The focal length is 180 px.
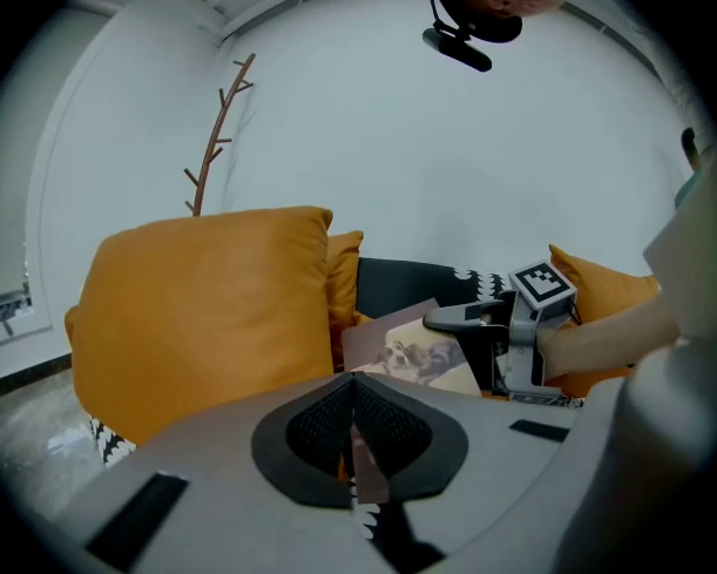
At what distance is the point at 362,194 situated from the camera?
54.2 centimetres

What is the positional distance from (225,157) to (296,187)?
1.940ft

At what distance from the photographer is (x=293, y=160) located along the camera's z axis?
59.7 cm

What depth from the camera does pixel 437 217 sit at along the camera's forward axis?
0.485 metres

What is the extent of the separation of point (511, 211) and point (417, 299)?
1.297 ft

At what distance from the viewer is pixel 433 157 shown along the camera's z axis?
1.493ft

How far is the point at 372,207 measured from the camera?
1.767ft

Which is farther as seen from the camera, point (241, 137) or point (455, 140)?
point (241, 137)

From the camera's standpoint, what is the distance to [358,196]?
0.547 metres

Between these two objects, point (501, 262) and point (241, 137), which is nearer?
point (501, 262)

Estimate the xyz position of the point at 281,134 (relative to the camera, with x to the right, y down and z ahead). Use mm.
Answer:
(-333, -670, 594)

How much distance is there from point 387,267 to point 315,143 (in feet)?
1.826

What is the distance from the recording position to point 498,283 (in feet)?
1.374

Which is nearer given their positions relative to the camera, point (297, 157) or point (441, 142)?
point (441, 142)

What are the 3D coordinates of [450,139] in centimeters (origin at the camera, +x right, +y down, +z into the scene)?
(29.0, -46.1, 42.7)

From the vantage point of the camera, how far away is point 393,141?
0.480 meters

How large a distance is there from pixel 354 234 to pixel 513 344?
393 mm
